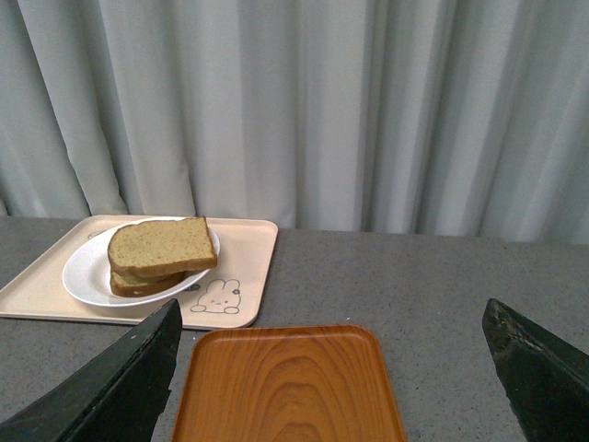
(1) Could you tell me how far apart the spot at pixel (259, 207) and the spot at pixel (69, 210) really are? Answer in a sentence.
Solution: The estimated distance from the spot at pixel (69, 210) to the spot at pixel (259, 207) is 37.1 cm.
(2) What's the camera depth reading for the spot at pixel (259, 207)? Answer in a sentence.
Solution: From where the picture was taken, the spot at pixel (259, 207) is about 66.4 cm away.
(3) What is the depth value of the spot at pixel (470, 261)? Answer in a sentence.
Solution: The picture puts the spot at pixel (470, 261) at a depth of 60.1 cm.
(4) Find the depth of the spot at pixel (86, 419). Answer in a sentence.
Solution: The z-distance from the camera to the spot at pixel (86, 419) is 6.2 cm.
(5) From where this photo was taken, how far away is the spot at pixel (138, 126)? Answer in a sentence.
Solution: From the viewpoint of this photo, the spot at pixel (138, 126) is 58.1 cm away.
